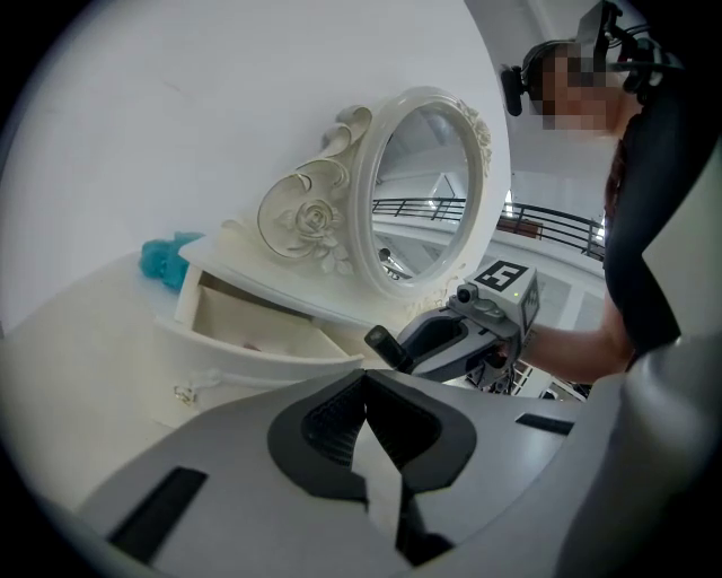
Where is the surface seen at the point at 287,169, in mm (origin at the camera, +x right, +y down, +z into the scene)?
(-132, -205, 248)

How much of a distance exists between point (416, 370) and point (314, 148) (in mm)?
377

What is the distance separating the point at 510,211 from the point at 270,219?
4.153 m

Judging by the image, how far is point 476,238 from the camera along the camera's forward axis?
0.625 metres

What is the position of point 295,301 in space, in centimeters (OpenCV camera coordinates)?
(-7.0, 1.5, 17.0)

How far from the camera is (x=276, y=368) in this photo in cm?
9.2

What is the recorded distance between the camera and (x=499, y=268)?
0.604 ft

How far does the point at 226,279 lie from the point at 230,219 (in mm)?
139

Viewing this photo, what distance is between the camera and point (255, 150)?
0.207 metres

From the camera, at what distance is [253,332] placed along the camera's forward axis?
0.178 meters

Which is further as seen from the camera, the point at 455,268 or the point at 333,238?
the point at 455,268

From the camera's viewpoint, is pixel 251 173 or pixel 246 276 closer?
pixel 246 276

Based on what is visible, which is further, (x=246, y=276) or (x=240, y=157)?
(x=240, y=157)

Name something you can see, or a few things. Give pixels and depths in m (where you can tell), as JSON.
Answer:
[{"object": "drawer", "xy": [260, 355], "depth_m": 0.086}, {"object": "ornate oval mirror", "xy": [424, 193]}, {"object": "lipstick", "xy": [384, 344], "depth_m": 0.141}]

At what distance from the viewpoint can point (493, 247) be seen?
252.4 centimetres

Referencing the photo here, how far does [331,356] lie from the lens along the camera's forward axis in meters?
0.176

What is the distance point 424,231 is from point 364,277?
12.822ft

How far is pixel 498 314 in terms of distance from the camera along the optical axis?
15.6 cm
